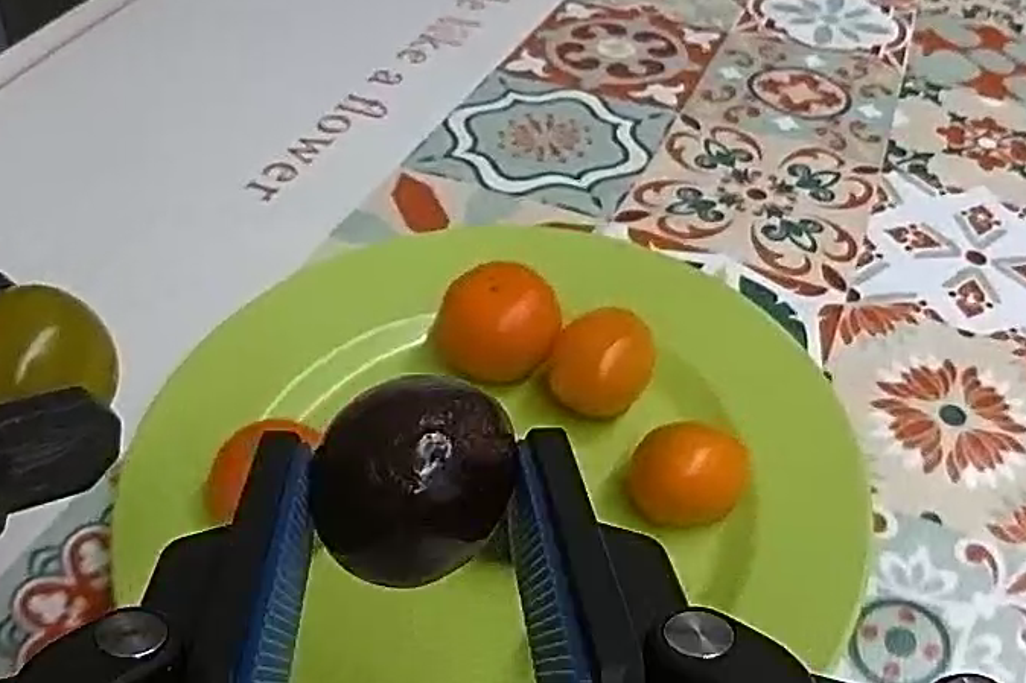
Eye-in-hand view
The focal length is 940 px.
- Which way does the yellow-green tomato located at (29,339) need to move, left or right, to be horizontally centred in the photo?
- Right.
- Does the width of the dark purple fruit located at (417,457) fall short of 6 cm?
- Yes.
- Is the yellow-green tomato located at (29,339) on the right-hand or left-hand side of the dark purple fruit located at (417,457) in this picture?
- Left.
